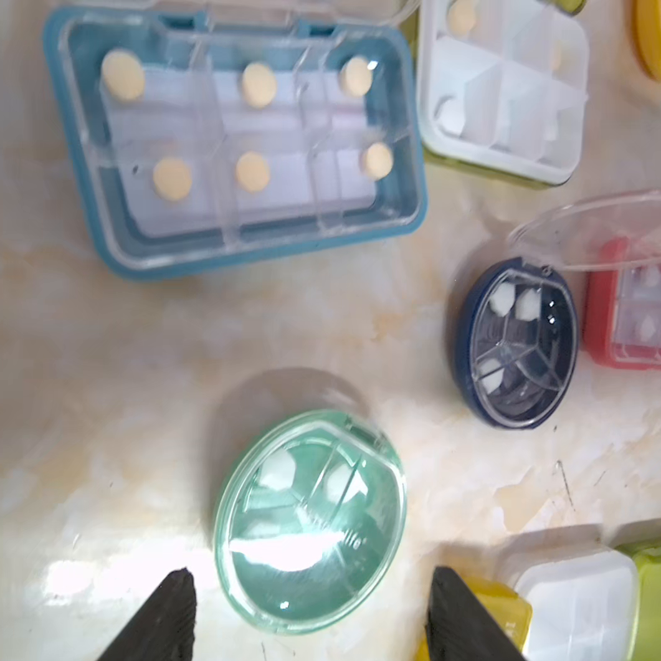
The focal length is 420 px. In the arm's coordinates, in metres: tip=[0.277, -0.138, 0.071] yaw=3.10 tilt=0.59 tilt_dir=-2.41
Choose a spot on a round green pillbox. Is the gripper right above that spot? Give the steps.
Round green pillbox: at (309, 522)
Going straight down, the gripper lands at: (243, 519)
Error right in the picture ≈ 0.025 m
Error up in the picture ≈ -0.006 m
Picture right, in the arm's axes = (cos(yaw), sin(yaw)) = (cos(3.10), sin(3.10)) = (-0.999, 0.042)
Picture up, in the arm's axes = (-sin(yaw), cos(yaw)) = (-0.042, -0.999)
Move = error right × picture right + error up × picture up = 0.025 × (-0.999, 0.042) + (-0.006) × (-0.042, -0.999) = (-0.025, 0.007) m
Goal = tip + move = (0.277, -0.138) + (-0.025, 0.007) = (0.252, -0.131) m
Distance to move = √((-0.025)² + 0.007²) = 0.026 m
Lined up (within 0.02 m)? 0.026 ≥ 0.02, so no
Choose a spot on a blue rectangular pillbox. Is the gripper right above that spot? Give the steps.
Blue rectangular pillbox: at (236, 135)
Going straight down, the gripper lands at: (243, 519)
Error right in the picture ≈ -0.001 m
Error up in the picture ≈ 0.114 m
Picture right, in the arm's axes = (cos(yaw), sin(yaw)) = (cos(3.10), sin(3.10)) = (-0.999, 0.042)
Picture up, in the arm's axes = (-sin(yaw), cos(yaw)) = (-0.042, -0.999)
Move = error right × picture right + error up × picture up = -0.001 × (-0.999, 0.042) + 0.114 × (-0.042, -0.999) = (-0.004, -0.114) m
Goal = tip + move = (0.277, -0.138) + (-0.004, -0.114) = (0.273, -0.252) m
Distance to move = √((-0.004)² + (-0.114)²) = 0.114 m
Lined up (within 0.02 m)? 0.114 ≥ 0.02, so no
